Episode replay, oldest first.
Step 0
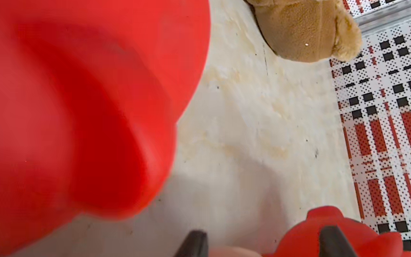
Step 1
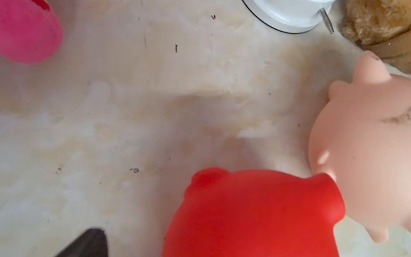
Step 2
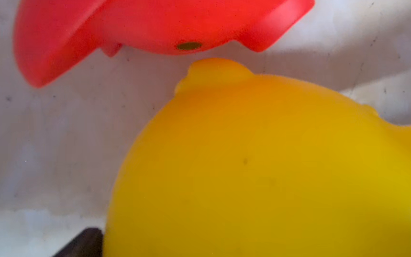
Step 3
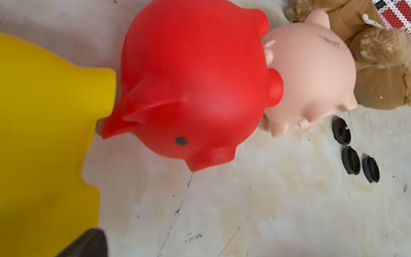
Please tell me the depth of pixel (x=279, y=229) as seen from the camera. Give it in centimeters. 32.5 cm
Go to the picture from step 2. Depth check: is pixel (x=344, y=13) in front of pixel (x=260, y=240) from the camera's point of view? no
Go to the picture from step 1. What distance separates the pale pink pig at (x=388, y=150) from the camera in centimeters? 21.4 cm
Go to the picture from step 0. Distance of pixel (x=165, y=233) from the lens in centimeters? 20.7 cm
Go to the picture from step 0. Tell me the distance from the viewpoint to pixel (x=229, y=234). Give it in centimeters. 25.8 cm
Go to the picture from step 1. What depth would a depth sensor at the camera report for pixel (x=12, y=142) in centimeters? 23.1 cm
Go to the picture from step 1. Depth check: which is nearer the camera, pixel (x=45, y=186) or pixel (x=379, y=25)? pixel (x=45, y=186)
